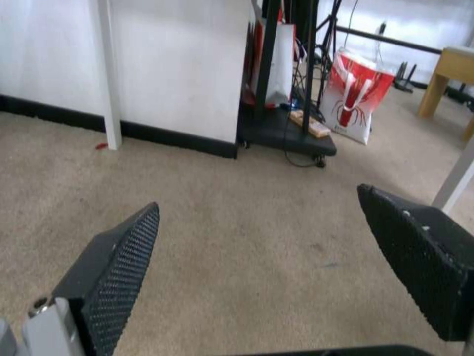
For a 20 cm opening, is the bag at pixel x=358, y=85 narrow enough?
nope
